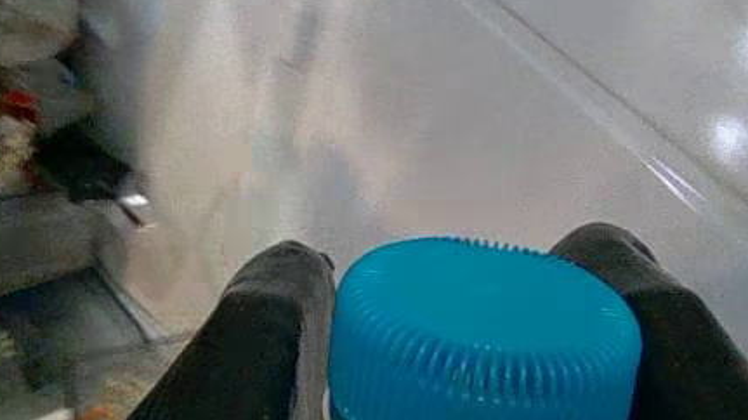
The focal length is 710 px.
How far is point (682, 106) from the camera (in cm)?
20.6
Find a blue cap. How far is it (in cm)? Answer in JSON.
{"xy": [481, 368], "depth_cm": 6.1}
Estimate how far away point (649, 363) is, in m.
0.067
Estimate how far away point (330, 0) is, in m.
0.323
